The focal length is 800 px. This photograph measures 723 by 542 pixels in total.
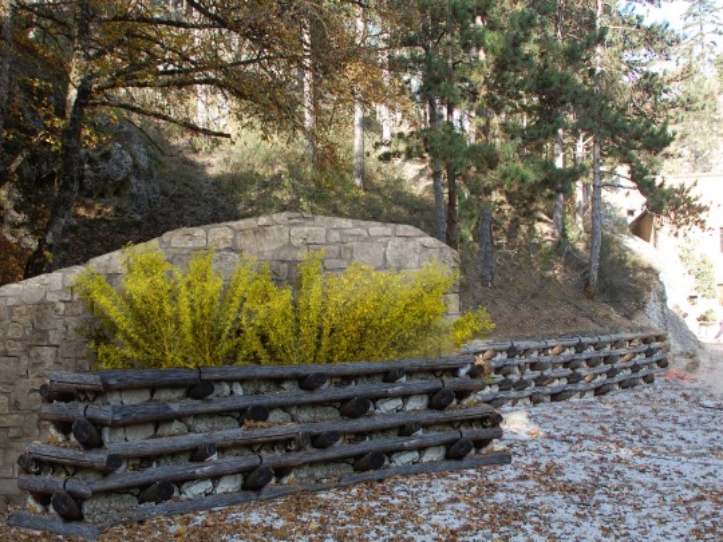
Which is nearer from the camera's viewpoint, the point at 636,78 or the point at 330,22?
the point at 330,22

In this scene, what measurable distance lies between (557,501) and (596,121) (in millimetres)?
16884

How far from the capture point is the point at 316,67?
1229 centimetres

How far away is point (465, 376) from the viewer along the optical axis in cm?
773

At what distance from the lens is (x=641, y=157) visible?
28.3 metres

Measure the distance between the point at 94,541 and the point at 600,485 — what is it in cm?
433

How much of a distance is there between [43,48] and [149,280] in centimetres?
795

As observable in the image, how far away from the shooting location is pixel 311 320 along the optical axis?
7007 millimetres

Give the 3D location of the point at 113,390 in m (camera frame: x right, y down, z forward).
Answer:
(-1.74, 0.83, 5.61)

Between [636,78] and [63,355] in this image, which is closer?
[63,355]

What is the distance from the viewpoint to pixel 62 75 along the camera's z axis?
1487 cm

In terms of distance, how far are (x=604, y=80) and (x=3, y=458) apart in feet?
73.2

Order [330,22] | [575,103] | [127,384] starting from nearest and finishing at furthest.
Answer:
1. [127,384]
2. [330,22]
3. [575,103]

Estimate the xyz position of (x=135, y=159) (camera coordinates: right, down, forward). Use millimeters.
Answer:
(-4915, -2421, 17508)

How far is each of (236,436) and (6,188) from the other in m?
9.73

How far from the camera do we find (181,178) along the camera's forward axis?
2023 cm

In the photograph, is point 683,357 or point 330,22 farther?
point 683,357

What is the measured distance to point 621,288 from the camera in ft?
85.2

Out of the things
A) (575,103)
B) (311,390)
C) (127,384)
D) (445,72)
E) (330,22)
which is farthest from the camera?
(575,103)

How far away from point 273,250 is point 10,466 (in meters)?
2.87

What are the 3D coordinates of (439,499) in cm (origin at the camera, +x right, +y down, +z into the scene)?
(63, 185, 650)

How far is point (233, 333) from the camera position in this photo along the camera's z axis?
268 inches

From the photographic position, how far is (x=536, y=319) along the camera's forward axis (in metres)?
20.4
